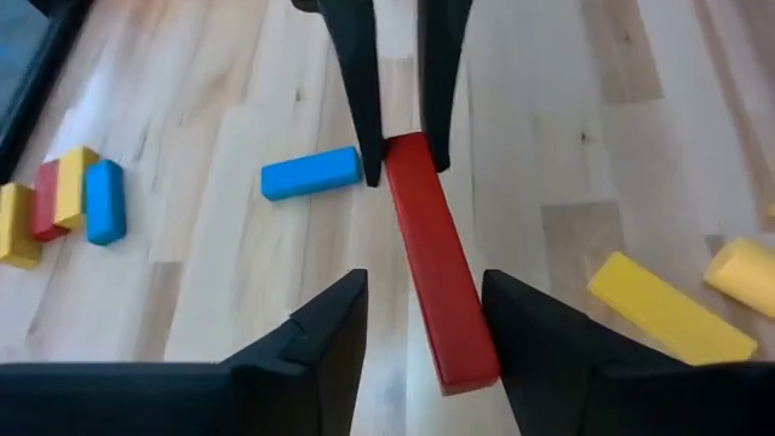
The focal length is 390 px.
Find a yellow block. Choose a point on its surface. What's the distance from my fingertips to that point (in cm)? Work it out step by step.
Where the fingertips would meet: at (427, 290), depth: about 11.0 cm
Yellow block: at (706, 343), depth: about 19.5 cm
Ahead = object depth - fingertip depth = 19.5 - 11.0 = 8.5 cm
Right of the fingertips: about 14.8 cm
Down from the fingertips: about 4.2 cm
Total distance = sqrt(ahead^2 + right^2 + down^2) = sqrt(8.5^2 + 14.8^2 + 4.2^2) = 17.6 cm
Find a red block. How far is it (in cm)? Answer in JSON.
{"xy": [455, 325], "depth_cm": 9.1}
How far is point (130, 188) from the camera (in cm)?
34.6
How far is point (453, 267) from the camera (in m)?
0.10
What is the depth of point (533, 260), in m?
0.24
